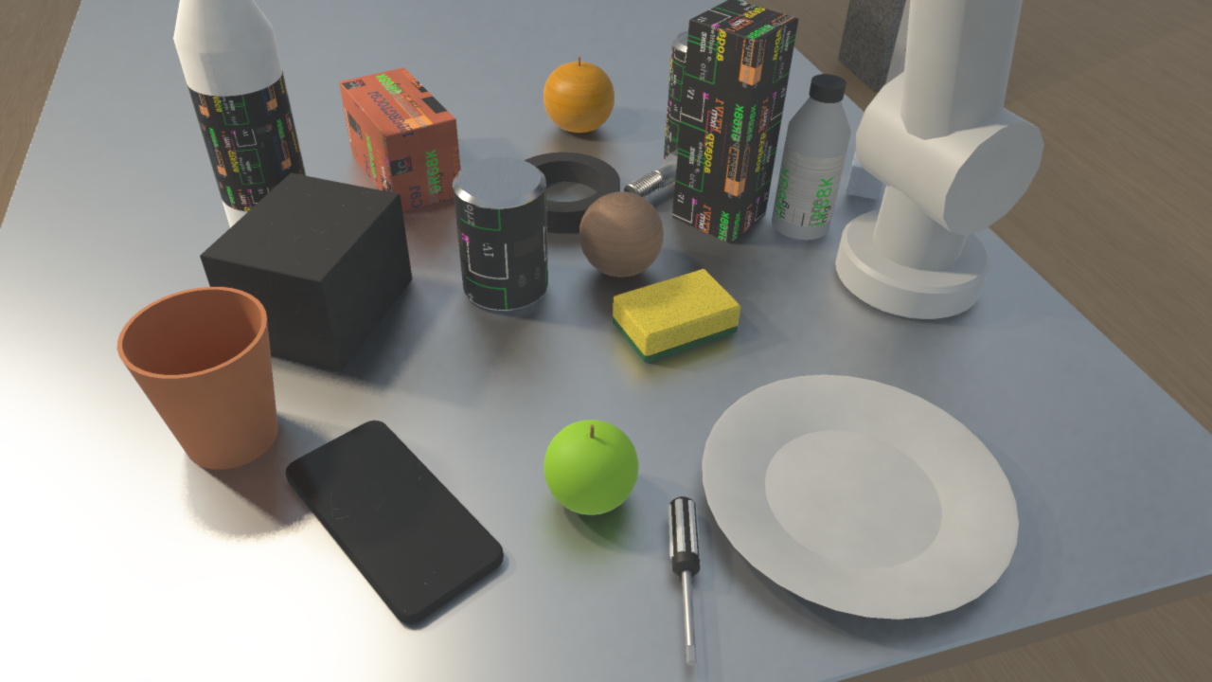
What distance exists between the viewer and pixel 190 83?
724 mm

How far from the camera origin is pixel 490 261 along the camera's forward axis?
0.723 metres

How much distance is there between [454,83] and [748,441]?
0.648 m

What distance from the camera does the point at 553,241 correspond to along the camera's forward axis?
84.1 cm

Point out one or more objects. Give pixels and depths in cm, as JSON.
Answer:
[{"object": "can", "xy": [502, 232], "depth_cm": 70.4}, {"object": "sponge", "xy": [675, 314], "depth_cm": 71.9}]

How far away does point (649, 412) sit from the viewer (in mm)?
677

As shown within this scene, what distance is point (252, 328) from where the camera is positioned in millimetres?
623

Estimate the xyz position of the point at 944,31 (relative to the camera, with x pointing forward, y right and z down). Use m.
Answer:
(0.621, 0.234, -0.214)

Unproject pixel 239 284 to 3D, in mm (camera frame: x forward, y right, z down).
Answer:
(671, -274, -42)

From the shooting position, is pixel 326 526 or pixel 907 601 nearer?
pixel 907 601

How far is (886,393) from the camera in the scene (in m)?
0.675

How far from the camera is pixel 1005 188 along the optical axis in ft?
2.316

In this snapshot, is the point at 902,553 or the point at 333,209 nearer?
the point at 902,553

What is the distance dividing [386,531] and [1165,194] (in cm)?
231.1

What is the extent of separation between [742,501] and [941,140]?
315mm

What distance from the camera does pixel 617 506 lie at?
593 millimetres

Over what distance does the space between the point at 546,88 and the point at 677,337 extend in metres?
0.386

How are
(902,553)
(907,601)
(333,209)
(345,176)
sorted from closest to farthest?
(907,601) < (902,553) < (333,209) < (345,176)
